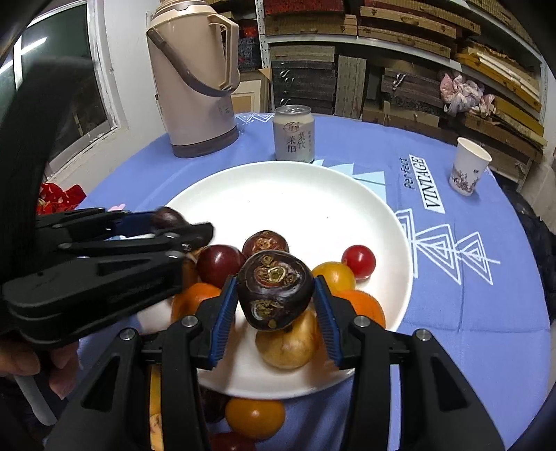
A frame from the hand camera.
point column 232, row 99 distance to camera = 116.4 cm.
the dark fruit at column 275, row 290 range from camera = 10.3 cm.
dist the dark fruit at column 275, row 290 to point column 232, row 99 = 138.6 cm.
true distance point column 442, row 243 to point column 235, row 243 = 24.5 cm.
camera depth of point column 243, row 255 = 17.8 cm.
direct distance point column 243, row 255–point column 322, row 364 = 10.7 cm.
